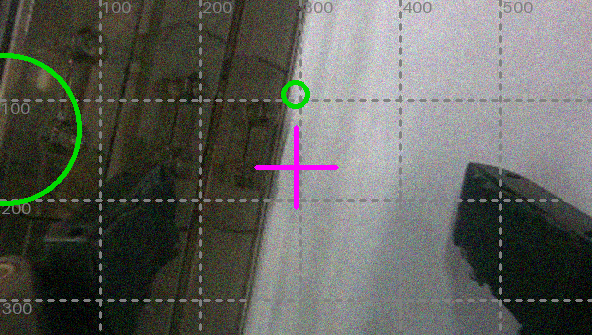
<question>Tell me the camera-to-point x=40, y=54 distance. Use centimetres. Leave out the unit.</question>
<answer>10</answer>
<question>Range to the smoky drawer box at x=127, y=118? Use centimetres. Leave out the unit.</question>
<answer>11</answer>
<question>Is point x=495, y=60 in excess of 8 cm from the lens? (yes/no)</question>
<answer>Yes.</answer>
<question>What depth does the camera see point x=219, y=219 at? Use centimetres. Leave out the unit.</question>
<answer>14</answer>
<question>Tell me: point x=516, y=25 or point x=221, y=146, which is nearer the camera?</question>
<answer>point x=516, y=25</answer>
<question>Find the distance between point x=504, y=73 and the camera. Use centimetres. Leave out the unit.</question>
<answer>11</answer>
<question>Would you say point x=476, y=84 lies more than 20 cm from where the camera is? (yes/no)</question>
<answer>No.</answer>
